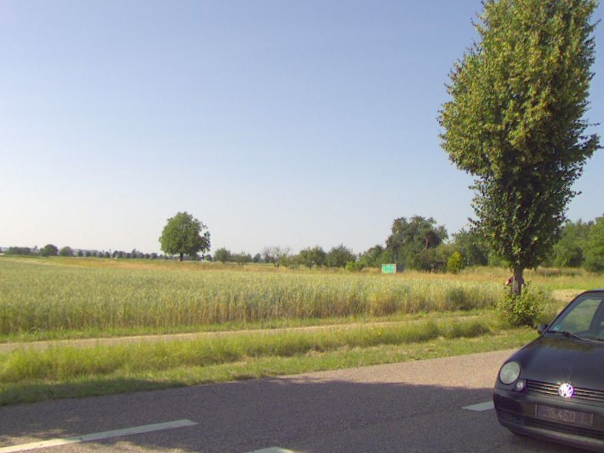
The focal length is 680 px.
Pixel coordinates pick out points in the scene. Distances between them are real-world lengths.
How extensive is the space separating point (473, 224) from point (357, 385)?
12386 millimetres

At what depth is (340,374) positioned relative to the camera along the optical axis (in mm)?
10136

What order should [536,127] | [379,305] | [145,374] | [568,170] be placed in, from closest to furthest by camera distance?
[145,374] → [536,127] → [568,170] → [379,305]

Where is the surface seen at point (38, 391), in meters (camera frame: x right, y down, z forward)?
(-3.26, 1.95, 8.05)

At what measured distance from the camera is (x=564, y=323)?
6.91m

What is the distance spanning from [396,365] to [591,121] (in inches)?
424

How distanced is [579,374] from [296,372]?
5.31 metres

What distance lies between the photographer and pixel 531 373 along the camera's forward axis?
20.0 feet

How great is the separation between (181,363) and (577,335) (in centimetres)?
666

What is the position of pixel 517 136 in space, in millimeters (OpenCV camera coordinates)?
(5606, -2228, 18386)

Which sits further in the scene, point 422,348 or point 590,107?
point 590,107

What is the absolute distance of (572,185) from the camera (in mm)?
19838

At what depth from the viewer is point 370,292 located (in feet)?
81.4

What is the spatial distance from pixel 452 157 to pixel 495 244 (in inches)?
112

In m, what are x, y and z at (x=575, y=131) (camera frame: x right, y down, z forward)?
(7.35, -2.42, 19.09)

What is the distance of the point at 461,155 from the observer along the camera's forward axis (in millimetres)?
20740

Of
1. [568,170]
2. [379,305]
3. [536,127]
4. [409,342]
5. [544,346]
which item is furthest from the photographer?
[379,305]

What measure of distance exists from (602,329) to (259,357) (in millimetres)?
6495

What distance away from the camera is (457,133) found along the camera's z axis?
20.2 m

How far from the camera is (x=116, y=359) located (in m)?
11.0

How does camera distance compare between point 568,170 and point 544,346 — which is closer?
point 544,346

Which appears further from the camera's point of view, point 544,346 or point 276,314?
point 276,314

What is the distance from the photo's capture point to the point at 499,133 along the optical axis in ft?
63.0
